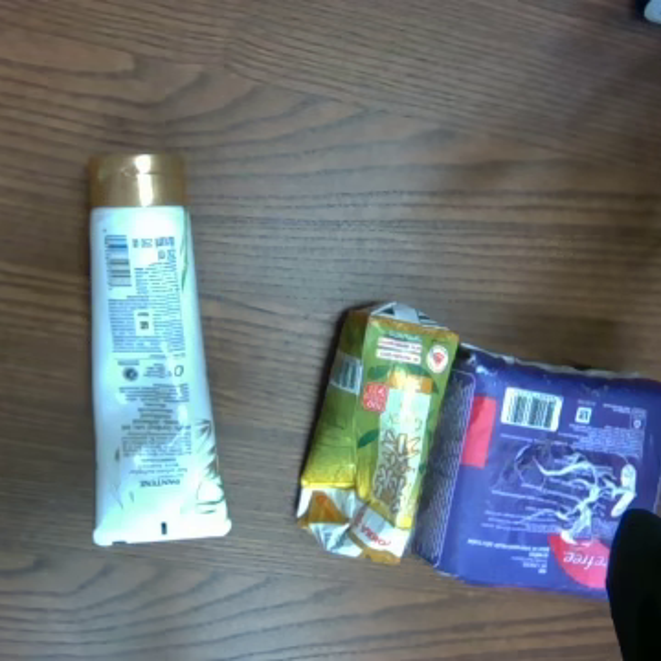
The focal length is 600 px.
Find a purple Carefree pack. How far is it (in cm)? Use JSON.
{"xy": [553, 432], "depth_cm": 31.6}
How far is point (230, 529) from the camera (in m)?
0.347
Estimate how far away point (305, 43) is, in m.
0.336
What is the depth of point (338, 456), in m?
0.334
